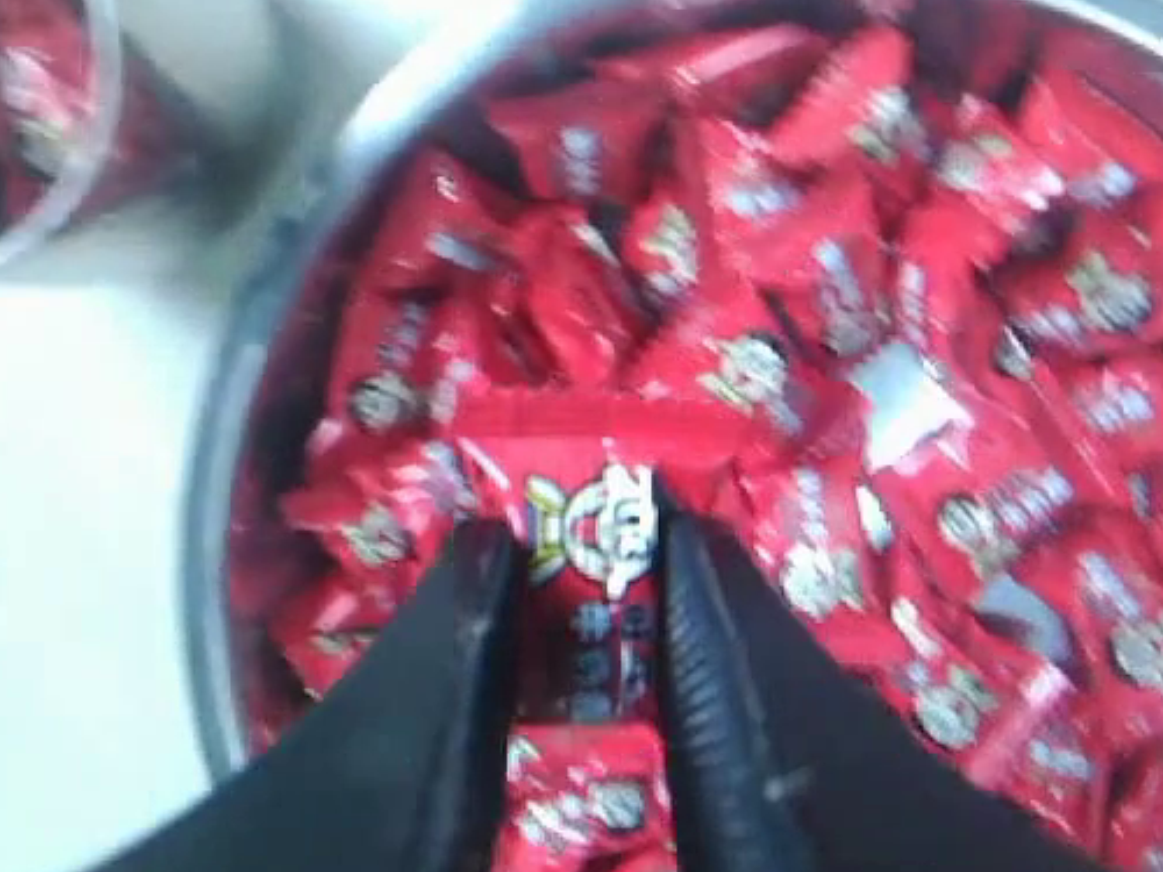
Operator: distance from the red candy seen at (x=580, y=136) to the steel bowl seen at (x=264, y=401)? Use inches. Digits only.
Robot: 3.0
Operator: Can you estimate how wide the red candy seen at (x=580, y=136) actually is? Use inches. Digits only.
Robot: 1.0
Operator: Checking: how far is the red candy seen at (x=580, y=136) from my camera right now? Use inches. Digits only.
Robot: 8.1
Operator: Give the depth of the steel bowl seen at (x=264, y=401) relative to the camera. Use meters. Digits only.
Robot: 0.210
